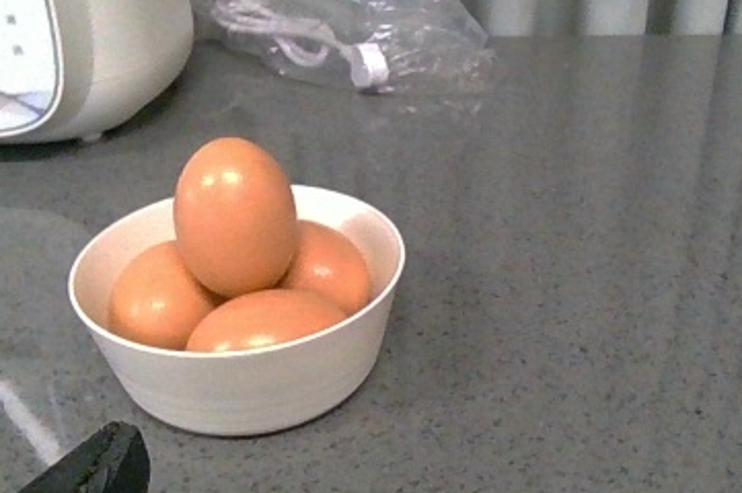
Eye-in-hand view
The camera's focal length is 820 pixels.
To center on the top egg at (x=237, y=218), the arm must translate left.
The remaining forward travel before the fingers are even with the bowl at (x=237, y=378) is 4.8 inches.
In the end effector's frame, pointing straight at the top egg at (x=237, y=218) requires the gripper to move down.
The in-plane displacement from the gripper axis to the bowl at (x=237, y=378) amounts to 2.3 inches to the left and 3.4 inches down.
